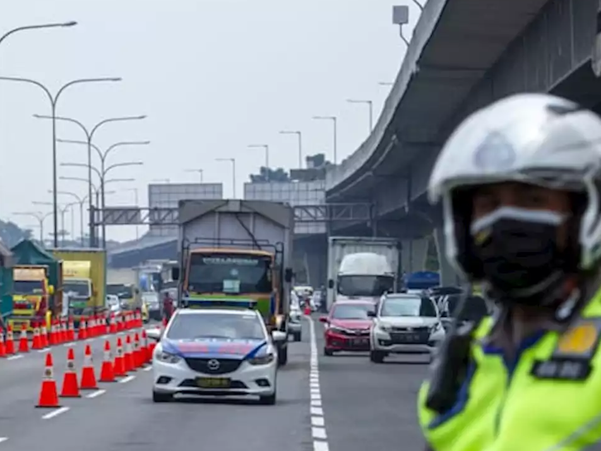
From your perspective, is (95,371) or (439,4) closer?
(439,4)

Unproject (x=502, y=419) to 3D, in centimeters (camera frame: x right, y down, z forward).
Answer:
(33, 32, 322)

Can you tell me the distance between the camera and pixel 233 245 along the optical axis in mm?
43492

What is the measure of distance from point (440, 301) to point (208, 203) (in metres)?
11.6

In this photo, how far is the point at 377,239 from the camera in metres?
74.5

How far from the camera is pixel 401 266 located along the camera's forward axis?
78.6m

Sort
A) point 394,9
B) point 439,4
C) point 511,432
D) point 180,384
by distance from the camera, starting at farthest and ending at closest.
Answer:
1. point 394,9
2. point 439,4
3. point 180,384
4. point 511,432

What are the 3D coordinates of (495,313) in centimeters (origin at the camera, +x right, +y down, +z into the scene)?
(35, 16, 358)

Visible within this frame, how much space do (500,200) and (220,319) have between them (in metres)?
26.4

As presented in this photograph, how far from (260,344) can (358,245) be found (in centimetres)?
4522

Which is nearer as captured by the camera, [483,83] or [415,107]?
[483,83]

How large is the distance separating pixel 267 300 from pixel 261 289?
0.25 metres

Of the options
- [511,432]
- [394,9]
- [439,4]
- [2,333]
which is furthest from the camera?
[394,9]

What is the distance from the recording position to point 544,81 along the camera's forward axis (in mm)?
35293

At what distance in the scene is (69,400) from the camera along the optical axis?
29.6 meters

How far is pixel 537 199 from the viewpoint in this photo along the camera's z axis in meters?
3.31

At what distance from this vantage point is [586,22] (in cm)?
3071

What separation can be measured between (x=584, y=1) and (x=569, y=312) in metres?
27.9

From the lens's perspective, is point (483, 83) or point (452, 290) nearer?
point (483, 83)

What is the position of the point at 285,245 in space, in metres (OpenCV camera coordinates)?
(-0.33, 0.44, 43.29)

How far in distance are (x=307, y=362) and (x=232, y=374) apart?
19.4m

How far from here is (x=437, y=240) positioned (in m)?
79.8

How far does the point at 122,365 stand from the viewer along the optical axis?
38138mm
